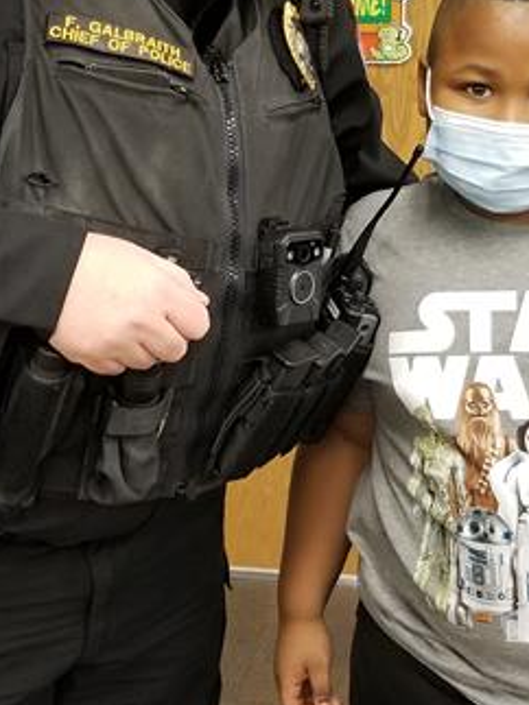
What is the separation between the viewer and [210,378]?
118 centimetres

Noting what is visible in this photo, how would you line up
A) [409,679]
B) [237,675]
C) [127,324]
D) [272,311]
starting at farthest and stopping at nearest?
[237,675] → [409,679] → [272,311] → [127,324]

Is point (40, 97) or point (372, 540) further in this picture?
point (372, 540)

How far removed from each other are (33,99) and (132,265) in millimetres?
187

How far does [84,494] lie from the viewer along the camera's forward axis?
1.14 metres

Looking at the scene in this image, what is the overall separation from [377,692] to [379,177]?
574 millimetres

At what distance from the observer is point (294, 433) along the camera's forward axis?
4.11 ft

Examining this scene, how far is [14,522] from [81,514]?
66 mm

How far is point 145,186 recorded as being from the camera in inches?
42.9

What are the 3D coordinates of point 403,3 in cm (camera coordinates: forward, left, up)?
(268, -30, 76)

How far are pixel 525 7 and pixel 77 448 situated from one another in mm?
583

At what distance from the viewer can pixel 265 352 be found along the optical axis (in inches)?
47.1

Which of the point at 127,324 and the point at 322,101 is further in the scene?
the point at 322,101

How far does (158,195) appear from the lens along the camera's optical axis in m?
1.10

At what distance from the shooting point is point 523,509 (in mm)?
1237

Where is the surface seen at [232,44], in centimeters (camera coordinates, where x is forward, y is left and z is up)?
(120, 3, 30)

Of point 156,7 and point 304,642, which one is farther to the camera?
point 304,642

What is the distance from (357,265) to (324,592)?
15.5 inches

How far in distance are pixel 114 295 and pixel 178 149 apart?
19 cm

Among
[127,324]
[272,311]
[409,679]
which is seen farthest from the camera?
[409,679]

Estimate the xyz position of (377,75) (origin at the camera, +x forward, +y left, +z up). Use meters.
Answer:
(2.75, -0.25, 0.62)

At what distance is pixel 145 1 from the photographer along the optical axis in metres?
1.11

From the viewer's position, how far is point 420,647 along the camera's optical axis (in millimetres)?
1362
